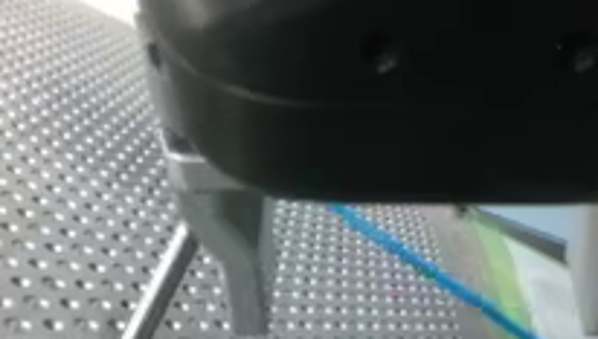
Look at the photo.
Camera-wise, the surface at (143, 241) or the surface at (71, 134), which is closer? the surface at (143, 241)
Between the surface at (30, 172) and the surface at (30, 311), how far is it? 13.3 cm
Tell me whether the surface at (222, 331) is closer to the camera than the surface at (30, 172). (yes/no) yes
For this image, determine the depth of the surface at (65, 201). 44.3 cm
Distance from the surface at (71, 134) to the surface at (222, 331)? 19.5 cm
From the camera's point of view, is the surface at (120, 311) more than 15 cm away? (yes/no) yes
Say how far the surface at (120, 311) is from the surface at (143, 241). 7.7 cm
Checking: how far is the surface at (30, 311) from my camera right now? 33.6 cm
